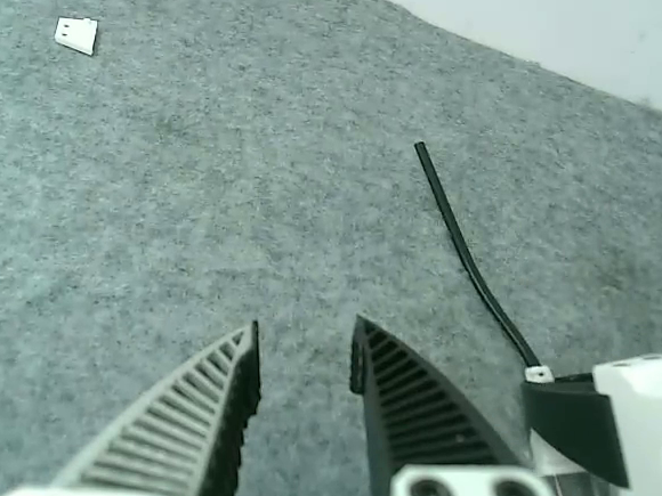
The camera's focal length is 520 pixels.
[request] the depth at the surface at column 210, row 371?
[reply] Around 10.6 cm.
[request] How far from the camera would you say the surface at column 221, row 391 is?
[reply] Around 10.0 cm.
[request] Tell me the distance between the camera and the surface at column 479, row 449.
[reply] Around 9.2 cm.
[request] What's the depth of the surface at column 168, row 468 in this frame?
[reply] Around 8.2 cm.
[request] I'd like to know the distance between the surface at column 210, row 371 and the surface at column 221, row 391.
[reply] Around 0.7 cm.
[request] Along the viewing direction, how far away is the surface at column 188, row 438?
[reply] Around 8.9 cm.
